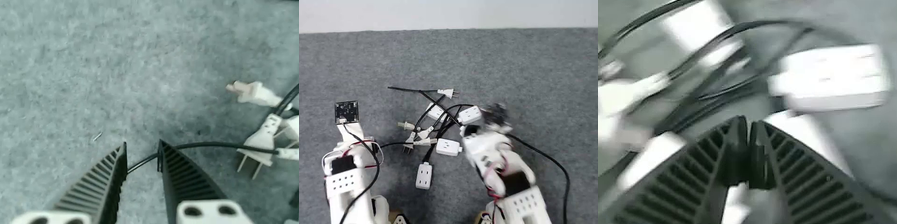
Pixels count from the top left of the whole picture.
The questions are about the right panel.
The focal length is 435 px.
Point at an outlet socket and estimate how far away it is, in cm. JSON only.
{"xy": [832, 76], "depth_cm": 22.7}
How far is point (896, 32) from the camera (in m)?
0.26
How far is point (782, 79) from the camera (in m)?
0.24
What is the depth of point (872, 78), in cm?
22.6
